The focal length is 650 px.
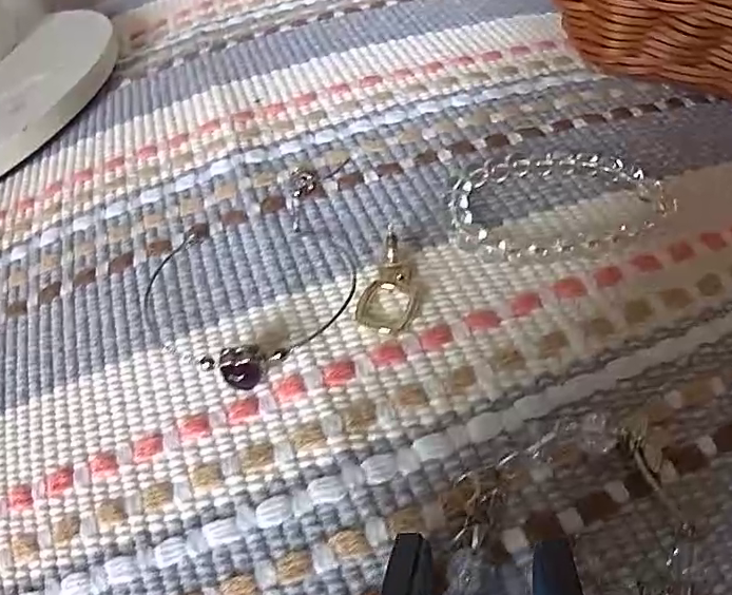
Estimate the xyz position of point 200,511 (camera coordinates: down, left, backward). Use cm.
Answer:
(4.6, 3.9, -13.8)

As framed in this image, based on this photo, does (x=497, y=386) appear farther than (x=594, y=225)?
No

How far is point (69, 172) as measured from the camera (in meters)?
0.232

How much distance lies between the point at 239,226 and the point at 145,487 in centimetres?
8.6

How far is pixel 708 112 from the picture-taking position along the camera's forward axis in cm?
22.1

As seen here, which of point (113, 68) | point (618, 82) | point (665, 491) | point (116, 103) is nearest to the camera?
point (665, 491)

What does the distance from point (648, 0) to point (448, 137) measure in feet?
0.273

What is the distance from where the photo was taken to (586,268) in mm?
172

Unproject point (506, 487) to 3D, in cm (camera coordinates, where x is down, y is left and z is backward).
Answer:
(4.1, -3.0, -13.3)

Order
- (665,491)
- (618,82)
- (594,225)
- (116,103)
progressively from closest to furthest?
(665,491)
(594,225)
(618,82)
(116,103)

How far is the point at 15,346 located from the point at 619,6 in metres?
0.223

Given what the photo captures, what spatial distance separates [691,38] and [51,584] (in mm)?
255

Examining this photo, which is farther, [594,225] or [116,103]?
[116,103]

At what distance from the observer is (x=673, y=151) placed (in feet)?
0.674

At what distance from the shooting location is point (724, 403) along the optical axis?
13.9 cm

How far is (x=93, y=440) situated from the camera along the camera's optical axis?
6.07 inches

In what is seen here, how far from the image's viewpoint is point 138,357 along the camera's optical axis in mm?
169

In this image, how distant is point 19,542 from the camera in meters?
0.137

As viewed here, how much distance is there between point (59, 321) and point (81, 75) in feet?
0.428

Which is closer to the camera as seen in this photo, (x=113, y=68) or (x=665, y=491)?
(x=665, y=491)

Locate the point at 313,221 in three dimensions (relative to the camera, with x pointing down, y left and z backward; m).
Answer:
(-0.023, 0.016, -0.196)

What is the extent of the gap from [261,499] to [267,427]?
0.018 metres

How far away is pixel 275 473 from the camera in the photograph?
0.142 meters
